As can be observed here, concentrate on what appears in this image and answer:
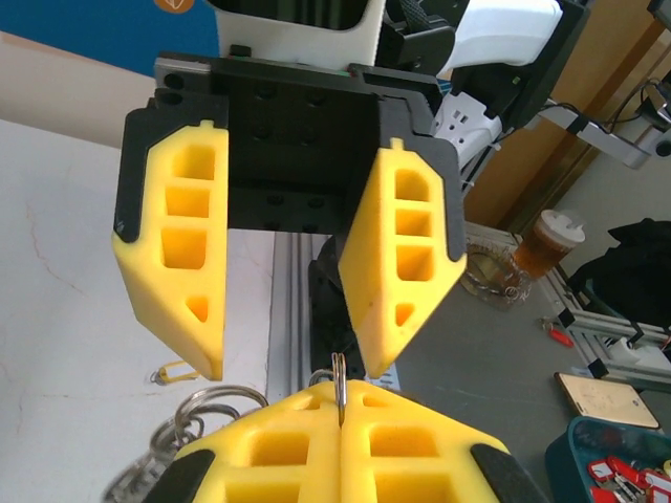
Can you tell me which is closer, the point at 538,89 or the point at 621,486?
the point at 538,89

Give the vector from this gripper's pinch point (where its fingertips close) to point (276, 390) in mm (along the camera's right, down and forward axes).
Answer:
(-71, 127, 383)

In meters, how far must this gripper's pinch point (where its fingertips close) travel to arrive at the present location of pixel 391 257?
0.040

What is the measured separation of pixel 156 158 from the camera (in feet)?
0.348

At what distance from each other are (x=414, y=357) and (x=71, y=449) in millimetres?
410

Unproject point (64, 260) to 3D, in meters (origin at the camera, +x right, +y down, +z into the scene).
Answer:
(-0.333, 0.012, 0.501)

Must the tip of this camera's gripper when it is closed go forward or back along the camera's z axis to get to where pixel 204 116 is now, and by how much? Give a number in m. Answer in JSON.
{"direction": "forward", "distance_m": 0.021}

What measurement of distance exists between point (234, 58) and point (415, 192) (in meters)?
0.070

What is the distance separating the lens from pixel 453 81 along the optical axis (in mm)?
445

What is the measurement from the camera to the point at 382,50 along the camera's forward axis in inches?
8.62

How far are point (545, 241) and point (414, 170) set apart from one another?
2.501ft

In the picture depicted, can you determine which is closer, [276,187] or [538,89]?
[276,187]

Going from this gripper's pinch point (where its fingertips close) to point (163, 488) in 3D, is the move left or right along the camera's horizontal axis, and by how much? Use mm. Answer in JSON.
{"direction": "left", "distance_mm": 25}

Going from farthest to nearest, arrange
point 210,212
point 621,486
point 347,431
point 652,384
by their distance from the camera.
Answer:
point 652,384 → point 621,486 → point 210,212 → point 347,431

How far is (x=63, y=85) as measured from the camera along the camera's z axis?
650 millimetres

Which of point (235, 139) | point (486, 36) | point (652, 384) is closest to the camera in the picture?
point (235, 139)

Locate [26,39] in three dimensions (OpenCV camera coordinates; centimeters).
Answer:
(-45.9, -31.4, 60.6)

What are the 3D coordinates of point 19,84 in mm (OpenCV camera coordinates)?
(-501, -264, 646)

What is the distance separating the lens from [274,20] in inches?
5.17

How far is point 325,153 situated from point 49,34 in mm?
683

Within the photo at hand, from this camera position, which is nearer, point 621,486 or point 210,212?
point 210,212

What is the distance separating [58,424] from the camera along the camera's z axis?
372 mm

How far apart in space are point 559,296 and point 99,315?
0.813m

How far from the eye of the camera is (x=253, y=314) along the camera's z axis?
1.771 feet

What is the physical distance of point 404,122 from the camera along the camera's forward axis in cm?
13.0

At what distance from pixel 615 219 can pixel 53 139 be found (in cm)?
234.8

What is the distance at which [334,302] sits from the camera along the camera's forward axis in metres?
0.532
